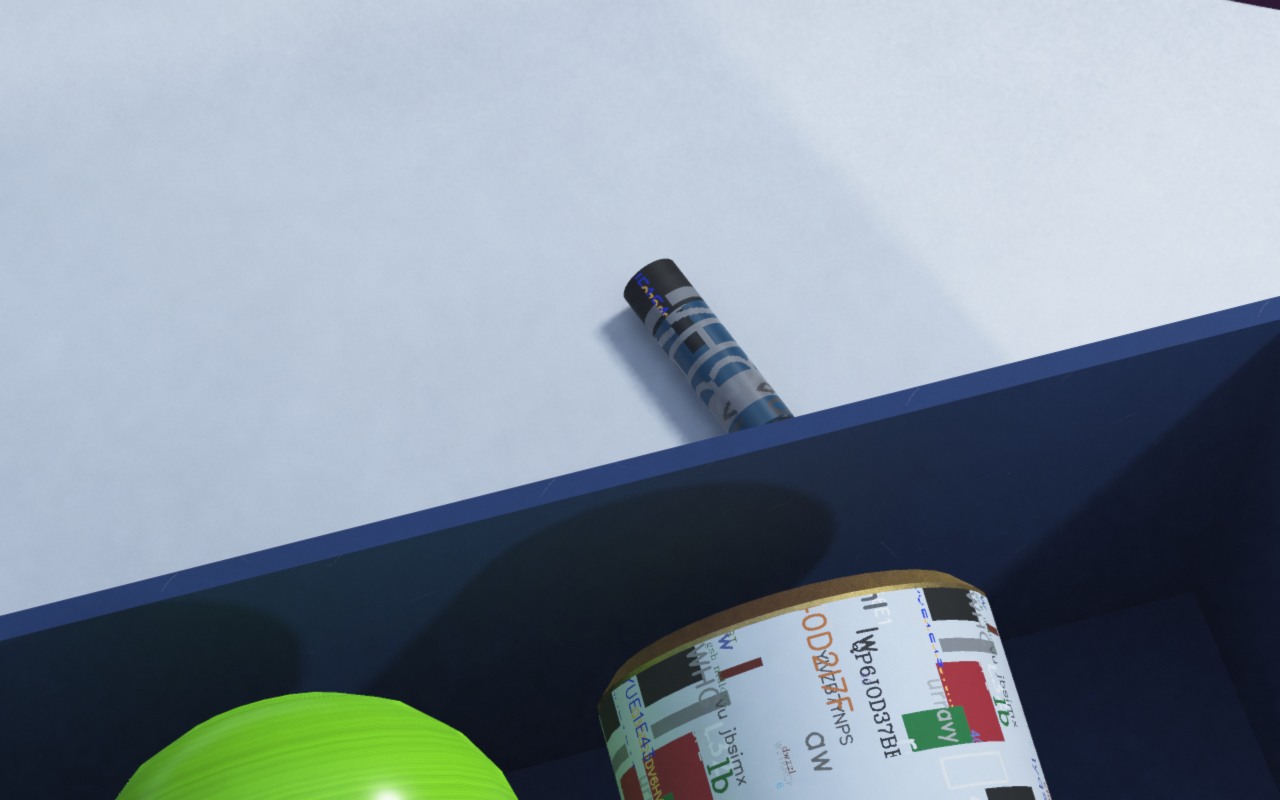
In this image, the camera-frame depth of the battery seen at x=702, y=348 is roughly 705 millimetres.
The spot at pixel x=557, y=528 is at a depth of 574 millimetres.
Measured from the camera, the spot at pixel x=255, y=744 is 508 millimetres away.
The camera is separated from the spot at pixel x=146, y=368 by 716 millimetres.
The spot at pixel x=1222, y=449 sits 629 millimetres from the camera.
